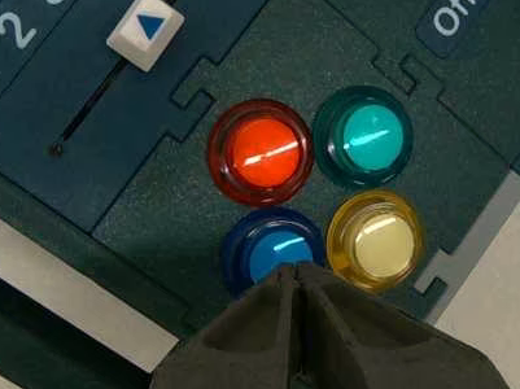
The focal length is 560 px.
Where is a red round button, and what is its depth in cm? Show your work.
Location: (258, 144)
Endpoints: (260, 100), (260, 205)
Span in the image = 205 - 100 = 105 px
True span ≈ 3.3 cm
Distance from the camera = focal length × true span / span in the image = 560 × 3.3 / 105 = 17.6 cm
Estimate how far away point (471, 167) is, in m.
0.197
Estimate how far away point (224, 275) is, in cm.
17.9
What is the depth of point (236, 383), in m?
0.077
